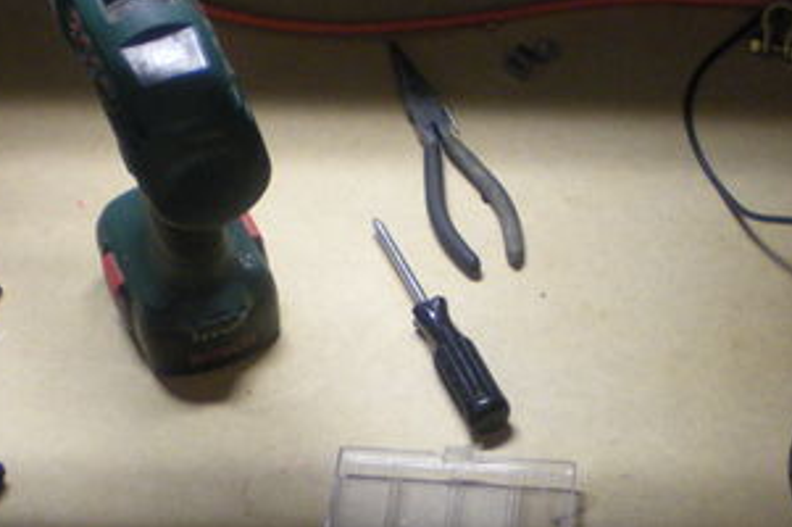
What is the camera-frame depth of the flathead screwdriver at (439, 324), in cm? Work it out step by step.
Opposite edges: (373, 220), (502, 439)
True span across the view ≈ 13.3 cm
Apparent span = √((502 - 373)² + (439 - 220)²) = 254 px
Focal length ≈ 1850 px
Distance = focal length × true span / apparent span = 1850 × 13.3 / 254 = 96.9 cm
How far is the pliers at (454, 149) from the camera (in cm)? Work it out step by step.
Opposite edges: (399, 44), (513, 270)
True span across the view ≈ 14.4 cm
Apparent span = √((513 - 399)² + (270 - 44)²) = 253 px
Distance = focal length × true span / apparent span = 1850 × 14.4 / 253 = 105.3 cm
